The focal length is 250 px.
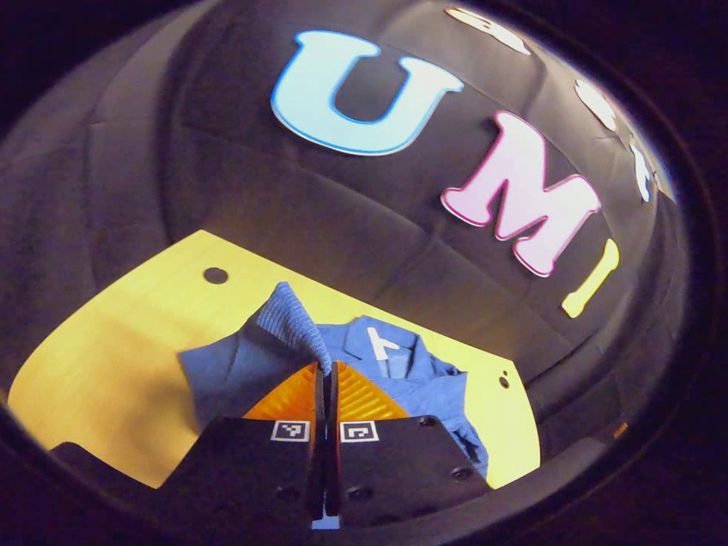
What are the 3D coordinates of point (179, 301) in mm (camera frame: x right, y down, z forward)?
(-315, 56, 326)

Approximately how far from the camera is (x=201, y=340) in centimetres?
29.3

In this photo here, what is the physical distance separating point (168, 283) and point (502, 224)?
2.237 feet

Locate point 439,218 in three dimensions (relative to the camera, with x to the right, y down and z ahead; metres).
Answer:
(0.157, -0.126, 0.468)

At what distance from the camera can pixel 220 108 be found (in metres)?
0.320

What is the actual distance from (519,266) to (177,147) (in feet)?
2.865

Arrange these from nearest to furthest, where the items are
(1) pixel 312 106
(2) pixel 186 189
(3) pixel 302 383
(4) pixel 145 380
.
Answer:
(3) pixel 302 383 → (4) pixel 145 380 → (1) pixel 312 106 → (2) pixel 186 189

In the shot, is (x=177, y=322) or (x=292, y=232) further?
(x=292, y=232)

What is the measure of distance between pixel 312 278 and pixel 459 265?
1.159ft

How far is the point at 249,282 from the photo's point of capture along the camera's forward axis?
46.6cm

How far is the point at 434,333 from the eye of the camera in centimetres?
64.3

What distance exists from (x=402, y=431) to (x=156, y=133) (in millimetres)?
716

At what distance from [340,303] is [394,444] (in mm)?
511

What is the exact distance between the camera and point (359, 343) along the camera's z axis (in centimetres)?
46.1

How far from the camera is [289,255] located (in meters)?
0.548

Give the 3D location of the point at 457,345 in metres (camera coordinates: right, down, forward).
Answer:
(0.281, 0.234, 0.644)

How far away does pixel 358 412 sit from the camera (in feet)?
0.285

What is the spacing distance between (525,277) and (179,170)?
35.37 inches

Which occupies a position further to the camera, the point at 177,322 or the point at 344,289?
the point at 344,289

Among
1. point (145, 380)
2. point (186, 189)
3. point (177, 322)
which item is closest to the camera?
point (145, 380)

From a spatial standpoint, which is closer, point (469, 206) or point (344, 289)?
point (469, 206)

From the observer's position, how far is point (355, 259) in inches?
21.31

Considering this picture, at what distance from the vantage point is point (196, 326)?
0.309 m
